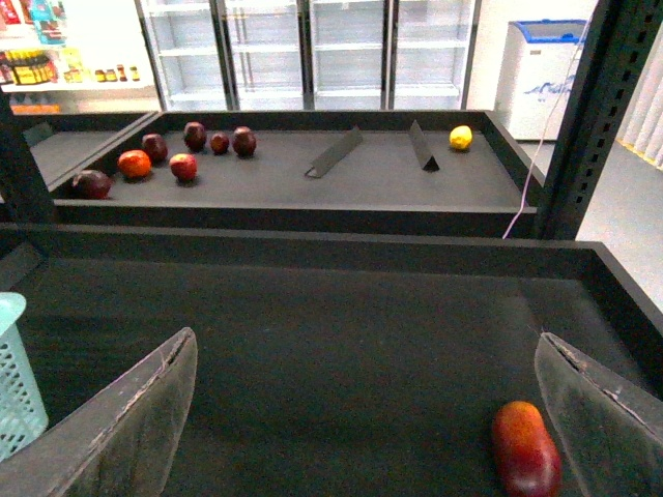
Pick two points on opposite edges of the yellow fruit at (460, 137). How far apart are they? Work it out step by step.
Real size ≈ 8.2 cm
Opposite edges: (460, 125), (460, 151)
Apparent size = 151 - 125 = 26 px
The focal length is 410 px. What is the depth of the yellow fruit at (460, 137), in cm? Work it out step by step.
Depth = focal length * real size / apparent size = 410 * 8.2 / 26 = 129.3 cm
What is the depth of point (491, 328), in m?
0.673
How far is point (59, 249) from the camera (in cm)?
85.2
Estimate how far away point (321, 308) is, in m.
0.723
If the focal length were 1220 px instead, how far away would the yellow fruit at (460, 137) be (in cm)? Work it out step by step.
Depth = focal length * real size / apparent size = 1220 * 8.2 / 26 = 384.8 cm
